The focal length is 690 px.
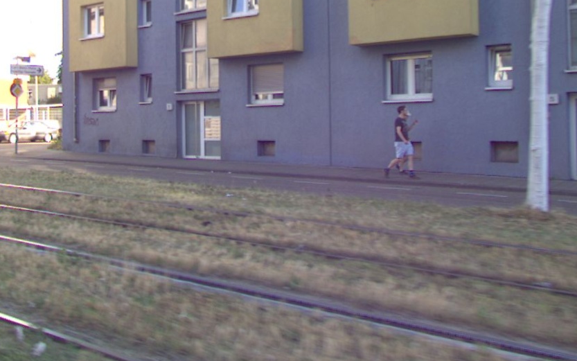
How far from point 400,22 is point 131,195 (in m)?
9.85

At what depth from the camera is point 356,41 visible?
1937 centimetres

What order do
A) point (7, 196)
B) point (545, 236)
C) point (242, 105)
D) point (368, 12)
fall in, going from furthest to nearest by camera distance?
point (242, 105) > point (368, 12) > point (7, 196) > point (545, 236)

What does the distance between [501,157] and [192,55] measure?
10761 millimetres

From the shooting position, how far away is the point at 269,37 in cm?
2094

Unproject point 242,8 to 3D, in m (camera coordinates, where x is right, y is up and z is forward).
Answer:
(-1.46, 5.39, 22.07)

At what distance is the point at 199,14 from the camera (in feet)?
76.1

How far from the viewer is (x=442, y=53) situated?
18.7 metres

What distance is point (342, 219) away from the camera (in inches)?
363

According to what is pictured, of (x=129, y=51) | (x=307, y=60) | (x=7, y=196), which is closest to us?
(x=7, y=196)

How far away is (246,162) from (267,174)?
2.07m

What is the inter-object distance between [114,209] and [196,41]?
596 inches

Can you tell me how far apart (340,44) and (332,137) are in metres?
2.65

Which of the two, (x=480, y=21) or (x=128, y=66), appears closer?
(x=480, y=21)

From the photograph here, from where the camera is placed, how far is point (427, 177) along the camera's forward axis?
19.2 metres

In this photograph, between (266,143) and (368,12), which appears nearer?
(368,12)

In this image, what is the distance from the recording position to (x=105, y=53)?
25.1m

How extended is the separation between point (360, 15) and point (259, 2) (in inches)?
154

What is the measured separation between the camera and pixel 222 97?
22.9 metres

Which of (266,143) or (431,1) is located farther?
(266,143)

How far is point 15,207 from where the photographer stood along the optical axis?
9.35m

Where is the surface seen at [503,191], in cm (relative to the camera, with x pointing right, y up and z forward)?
(472, -19, 1657)

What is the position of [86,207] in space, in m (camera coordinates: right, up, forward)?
(-2.86, -0.39, 9.57)
